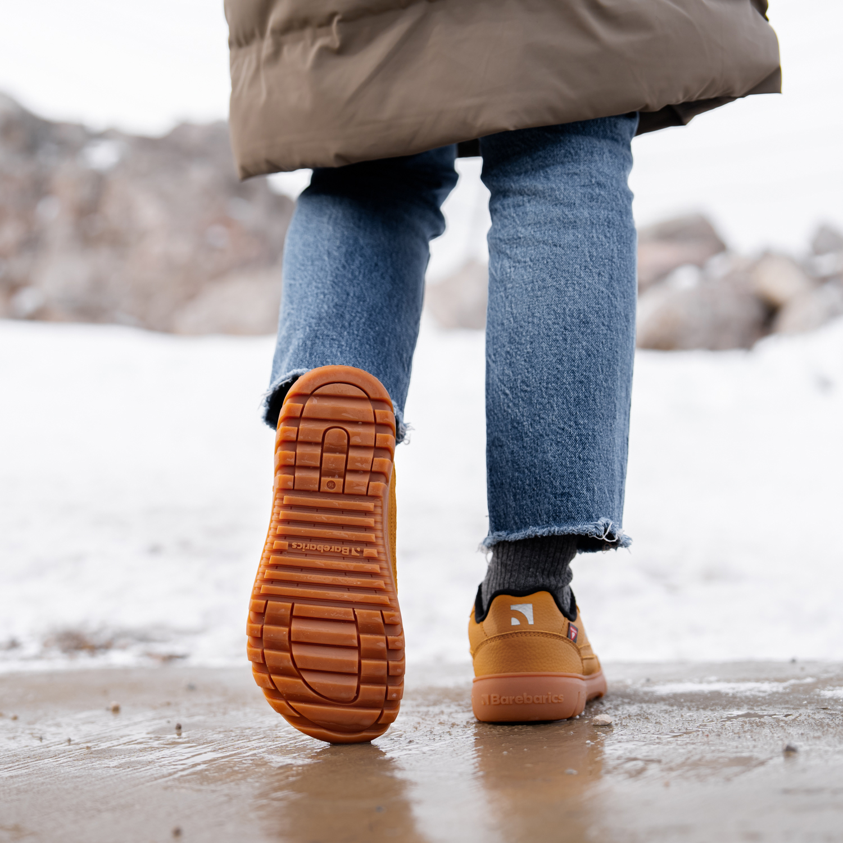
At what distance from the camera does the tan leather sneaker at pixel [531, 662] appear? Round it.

about 100 cm

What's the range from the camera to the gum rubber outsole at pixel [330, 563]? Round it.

about 92 cm

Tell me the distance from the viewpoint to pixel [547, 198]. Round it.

about 99 cm

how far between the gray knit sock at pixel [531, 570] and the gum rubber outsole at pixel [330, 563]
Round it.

about 18 cm

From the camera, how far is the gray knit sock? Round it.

about 102 cm

